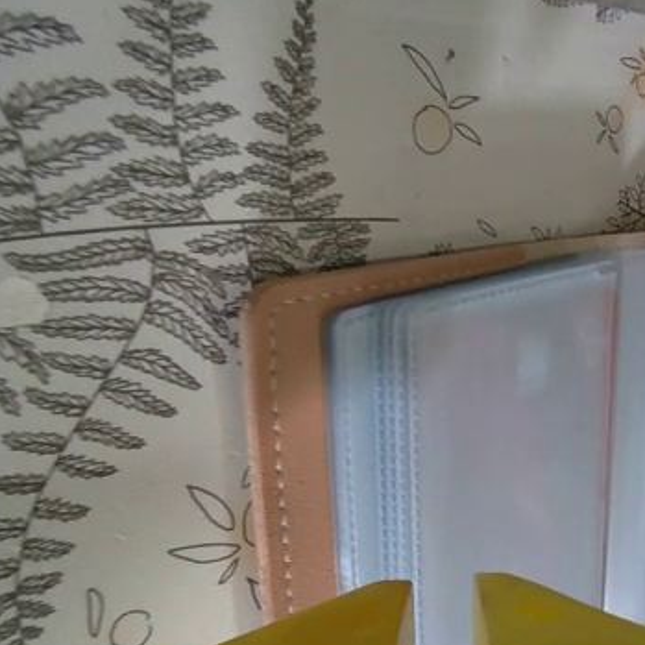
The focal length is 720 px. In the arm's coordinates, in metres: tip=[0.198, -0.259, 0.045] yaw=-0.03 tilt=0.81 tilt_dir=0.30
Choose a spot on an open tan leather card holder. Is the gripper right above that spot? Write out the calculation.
Open tan leather card holder: pixel (287, 459)
Where the gripper would land: (340, 553)
Gap right in the image ≈ -0.007 m
Gap up in the image ≈ 0.016 m
Image right, in the arm's axes = (cos(yaw), sin(yaw)) = (cos(-0.03), sin(-0.03)) = (1.000, -0.030)
Image up, in the arm's axes = (-sin(yaw), cos(yaw)) = (0.030, 1.000)
Move = gap right × image right + gap up × image up = -0.007 × (1.000, -0.030) + 0.016 × (0.030, 1.000) = (-0.007, 0.016) m
Target = tip + move = (0.198, -0.259) + (-0.007, 0.016) = (0.191, -0.243) m
Length of the move = √((-0.007)² + 0.016²) = 0.017 m
Lined up (within 0.02 m)? 0.017 < 0.02, so yes
